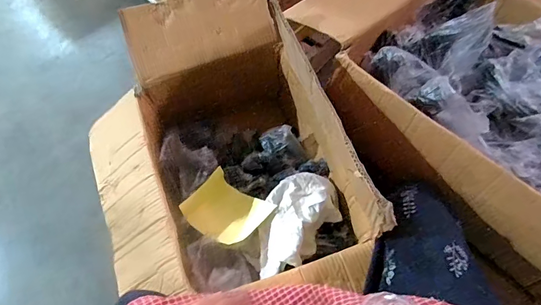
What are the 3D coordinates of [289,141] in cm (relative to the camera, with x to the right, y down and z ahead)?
(4.6, -2.6, 92.9)

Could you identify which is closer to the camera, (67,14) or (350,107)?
(350,107)

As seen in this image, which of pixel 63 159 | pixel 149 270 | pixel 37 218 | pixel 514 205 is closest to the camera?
pixel 514 205

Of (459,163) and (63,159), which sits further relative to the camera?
(63,159)

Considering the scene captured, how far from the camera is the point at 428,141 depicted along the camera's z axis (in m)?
0.648

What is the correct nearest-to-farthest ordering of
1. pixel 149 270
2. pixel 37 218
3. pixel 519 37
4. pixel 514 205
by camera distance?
1. pixel 514 205
2. pixel 149 270
3. pixel 519 37
4. pixel 37 218

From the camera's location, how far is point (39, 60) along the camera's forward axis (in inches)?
62.23

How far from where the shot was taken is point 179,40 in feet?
2.825

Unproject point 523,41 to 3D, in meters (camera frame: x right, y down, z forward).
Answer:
(0.509, -0.224, 0.772)

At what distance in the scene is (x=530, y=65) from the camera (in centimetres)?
72.4

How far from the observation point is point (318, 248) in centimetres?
81.2

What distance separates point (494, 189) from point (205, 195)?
0.539 metres

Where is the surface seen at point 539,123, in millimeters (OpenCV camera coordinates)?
(478, -52, 682)

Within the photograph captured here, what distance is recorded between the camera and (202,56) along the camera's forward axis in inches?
35.03

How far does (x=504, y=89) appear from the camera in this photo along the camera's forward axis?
72.9 cm

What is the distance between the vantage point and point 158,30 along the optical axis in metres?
0.851

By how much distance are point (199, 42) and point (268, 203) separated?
40.2 cm

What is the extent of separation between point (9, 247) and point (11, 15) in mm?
1186

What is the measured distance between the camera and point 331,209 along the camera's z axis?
2.714 feet

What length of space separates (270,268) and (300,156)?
1.015 ft

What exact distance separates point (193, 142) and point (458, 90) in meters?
0.593

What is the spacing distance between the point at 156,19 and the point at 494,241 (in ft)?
2.651

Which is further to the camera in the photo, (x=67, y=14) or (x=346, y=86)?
(x=67, y=14)
